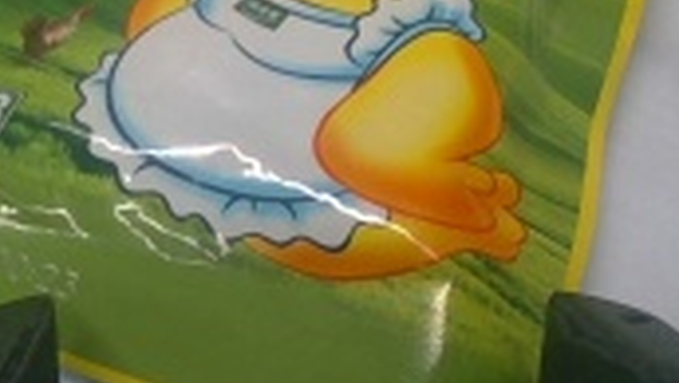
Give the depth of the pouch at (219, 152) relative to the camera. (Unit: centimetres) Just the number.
10.9

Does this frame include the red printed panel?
Nope.

